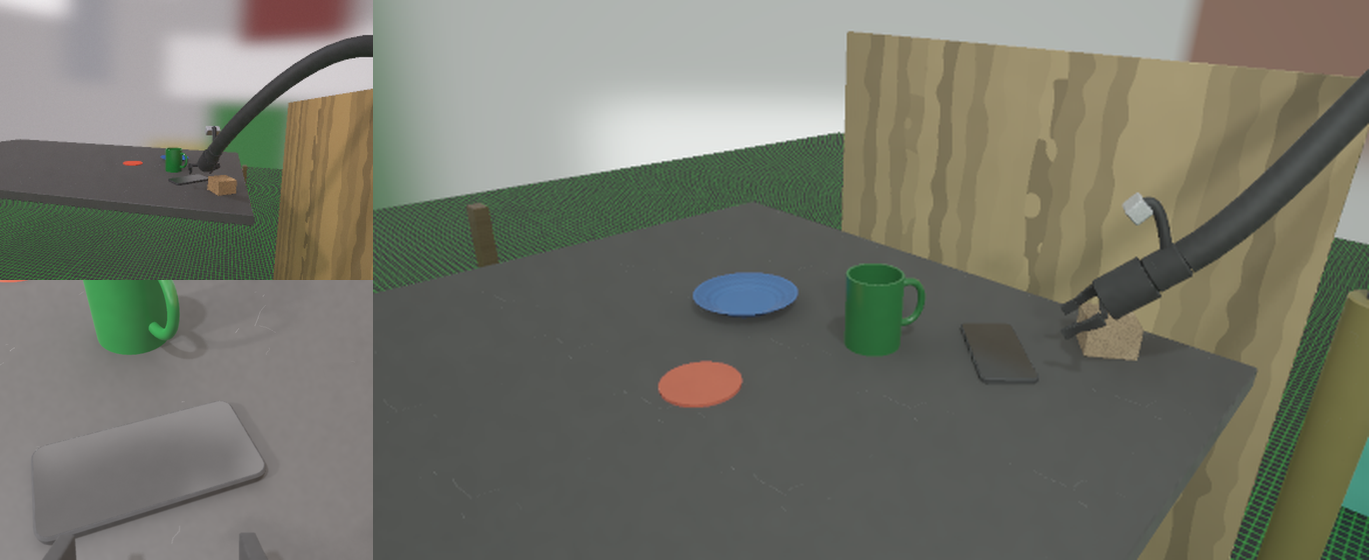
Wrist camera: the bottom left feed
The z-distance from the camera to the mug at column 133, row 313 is 11.1 in.
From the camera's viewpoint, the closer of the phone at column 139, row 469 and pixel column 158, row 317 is the phone at column 139, row 469.
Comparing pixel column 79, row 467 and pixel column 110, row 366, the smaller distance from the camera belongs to pixel column 79, row 467.
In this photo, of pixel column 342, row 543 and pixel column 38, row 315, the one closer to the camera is pixel column 342, row 543.
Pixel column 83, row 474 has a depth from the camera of 8.5 in.
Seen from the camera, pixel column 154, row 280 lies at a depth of 10.7 in.
